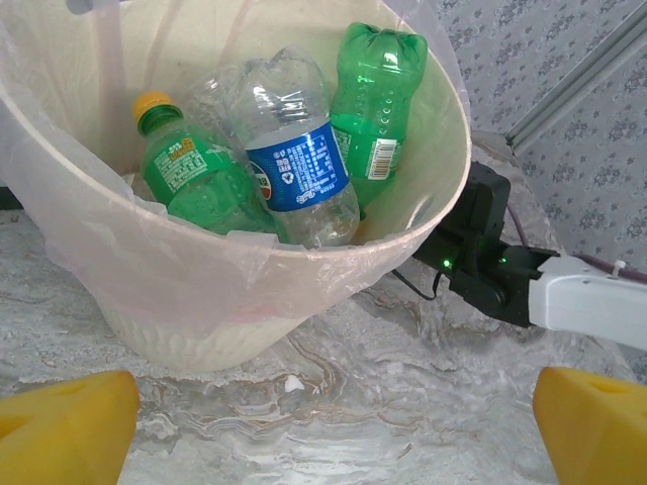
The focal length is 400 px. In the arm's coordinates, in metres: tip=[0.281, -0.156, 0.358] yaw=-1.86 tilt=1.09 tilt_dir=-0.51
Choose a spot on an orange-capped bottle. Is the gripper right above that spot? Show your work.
Orange-capped bottle: at (187, 167)
Going straight down, the gripper lands at: (187, 477)
Error right in the image: about -0.052 m
Error up in the image: about 0.146 m
Image right, in the arm's axes = (cos(yaw), sin(yaw)) = (cos(-1.86), sin(-1.86)) = (-0.285, -0.958)
Image up, in the arm's axes = (-sin(yaw), cos(yaw)) = (0.958, -0.285)
Move = error right * image right + error up * image up = -0.052 * (-0.285, -0.958) + 0.146 * (0.958, -0.285) = (0.155, 0.008) m
Target = tip + move = (0.281, -0.156) + (0.155, 0.008) = (0.436, -0.148) m
Length of the move = sqrt(0.155^2 + 0.008^2) = 0.155 m
Lined up (within 0.02 m)? 0.155 >= 0.02, so no
